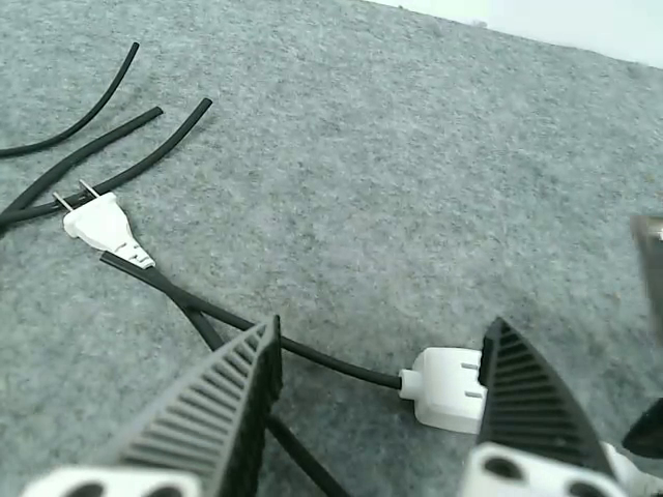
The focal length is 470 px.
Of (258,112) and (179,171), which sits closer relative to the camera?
(179,171)

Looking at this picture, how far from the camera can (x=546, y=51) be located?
13.26 inches

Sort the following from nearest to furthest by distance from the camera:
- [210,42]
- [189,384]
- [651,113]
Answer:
[189,384] < [210,42] < [651,113]

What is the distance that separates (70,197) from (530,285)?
201 millimetres

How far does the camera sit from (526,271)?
8.67 inches

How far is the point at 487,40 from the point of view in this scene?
0.327 meters

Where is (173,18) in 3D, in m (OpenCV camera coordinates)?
(-0.086, -0.128, 0.259)

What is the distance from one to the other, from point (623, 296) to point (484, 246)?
0.235 feet

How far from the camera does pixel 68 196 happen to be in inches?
7.37

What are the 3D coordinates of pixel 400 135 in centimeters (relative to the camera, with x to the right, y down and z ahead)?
(3.8, -6.2, 25.1)

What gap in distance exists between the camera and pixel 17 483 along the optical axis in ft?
0.442

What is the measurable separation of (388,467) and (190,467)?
10.1 cm

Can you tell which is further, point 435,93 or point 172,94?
point 435,93

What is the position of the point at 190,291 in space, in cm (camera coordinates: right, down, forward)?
(-5.3, 1.6, 17.7)

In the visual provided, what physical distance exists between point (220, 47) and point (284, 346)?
0.573 ft

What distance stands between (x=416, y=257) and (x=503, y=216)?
58 millimetres

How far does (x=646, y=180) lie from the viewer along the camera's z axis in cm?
27.8

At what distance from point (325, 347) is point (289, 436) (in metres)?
0.036

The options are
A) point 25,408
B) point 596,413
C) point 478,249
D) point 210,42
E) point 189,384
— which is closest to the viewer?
point 189,384

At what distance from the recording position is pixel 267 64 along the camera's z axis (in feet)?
0.845

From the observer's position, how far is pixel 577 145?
0.921ft

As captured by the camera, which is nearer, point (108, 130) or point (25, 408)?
point (25, 408)

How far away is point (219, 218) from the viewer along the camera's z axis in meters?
0.197
